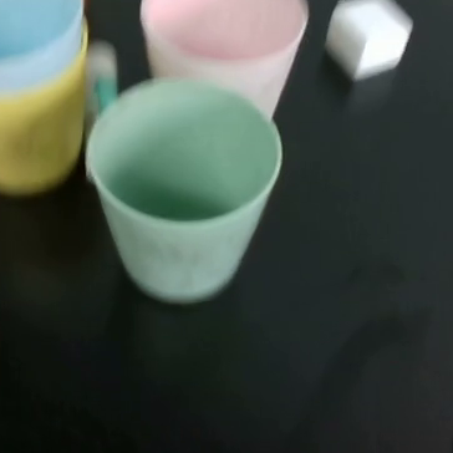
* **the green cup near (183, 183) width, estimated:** 0.079 m
